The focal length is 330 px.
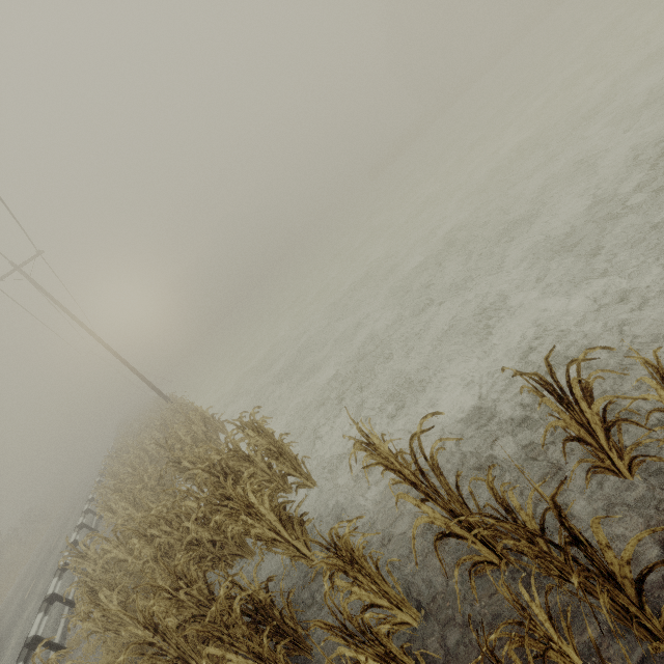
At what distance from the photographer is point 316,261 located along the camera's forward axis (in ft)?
114

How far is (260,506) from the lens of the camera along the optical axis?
4719 millimetres

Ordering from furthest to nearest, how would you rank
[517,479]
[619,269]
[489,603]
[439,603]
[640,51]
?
[640,51]
[619,269]
[517,479]
[439,603]
[489,603]

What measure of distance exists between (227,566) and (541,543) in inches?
230

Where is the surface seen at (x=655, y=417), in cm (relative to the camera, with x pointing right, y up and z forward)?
(324, -86, 332)

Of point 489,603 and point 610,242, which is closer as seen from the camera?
point 489,603

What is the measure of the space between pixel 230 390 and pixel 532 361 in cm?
1638

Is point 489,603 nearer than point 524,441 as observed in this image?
Yes

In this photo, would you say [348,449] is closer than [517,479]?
No

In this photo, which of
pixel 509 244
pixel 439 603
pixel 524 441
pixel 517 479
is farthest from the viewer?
pixel 509 244

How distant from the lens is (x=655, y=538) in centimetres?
270

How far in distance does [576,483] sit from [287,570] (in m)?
4.44

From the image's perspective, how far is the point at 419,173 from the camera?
2762cm

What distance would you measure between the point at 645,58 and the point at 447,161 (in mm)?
12729

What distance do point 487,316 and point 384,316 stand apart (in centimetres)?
398

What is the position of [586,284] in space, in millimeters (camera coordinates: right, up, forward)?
(4055, 751, 5285)

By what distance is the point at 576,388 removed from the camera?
8.43 feet

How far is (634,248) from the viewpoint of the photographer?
16.8 ft

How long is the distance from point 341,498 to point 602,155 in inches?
381

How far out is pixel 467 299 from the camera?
7531mm
